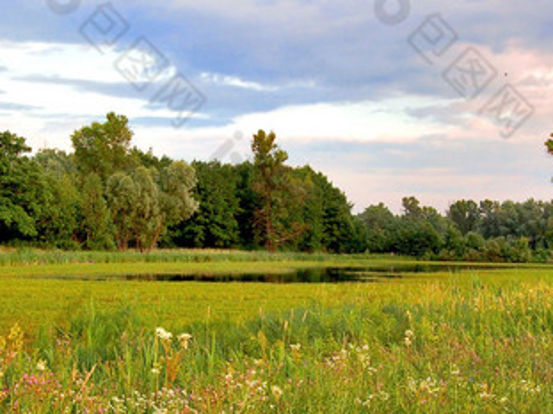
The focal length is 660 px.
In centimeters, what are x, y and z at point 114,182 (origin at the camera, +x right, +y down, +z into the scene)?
(-1311, -201, 5393)

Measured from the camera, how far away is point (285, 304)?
43.2ft

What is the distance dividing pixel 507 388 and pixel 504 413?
672 millimetres

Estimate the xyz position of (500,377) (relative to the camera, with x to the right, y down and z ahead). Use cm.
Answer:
(185, 141, 547)

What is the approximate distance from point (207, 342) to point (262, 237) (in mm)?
61374

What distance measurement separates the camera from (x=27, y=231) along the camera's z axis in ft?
151

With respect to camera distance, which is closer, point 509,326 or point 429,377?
point 429,377

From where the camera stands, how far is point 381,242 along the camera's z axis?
2981 inches

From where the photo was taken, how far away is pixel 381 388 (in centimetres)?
509

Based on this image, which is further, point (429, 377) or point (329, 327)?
point (329, 327)

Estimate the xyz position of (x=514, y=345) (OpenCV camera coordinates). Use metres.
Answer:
(2.72, 1.58, 7.55)

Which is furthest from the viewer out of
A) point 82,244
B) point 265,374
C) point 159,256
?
point 82,244

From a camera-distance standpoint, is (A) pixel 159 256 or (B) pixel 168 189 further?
(B) pixel 168 189

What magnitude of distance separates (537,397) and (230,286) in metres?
13.6

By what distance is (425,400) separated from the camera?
446cm

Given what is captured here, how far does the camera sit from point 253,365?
599 centimetres

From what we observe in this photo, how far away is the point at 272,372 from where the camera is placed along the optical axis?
5852 millimetres

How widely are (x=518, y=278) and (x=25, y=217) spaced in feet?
117

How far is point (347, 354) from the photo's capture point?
6.14 metres

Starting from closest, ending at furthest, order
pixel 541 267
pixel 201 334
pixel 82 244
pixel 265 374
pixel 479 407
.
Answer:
pixel 479 407 < pixel 265 374 < pixel 201 334 < pixel 541 267 < pixel 82 244

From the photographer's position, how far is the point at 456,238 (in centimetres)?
6329

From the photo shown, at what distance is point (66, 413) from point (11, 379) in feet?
5.79

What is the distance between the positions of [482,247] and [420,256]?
307 inches
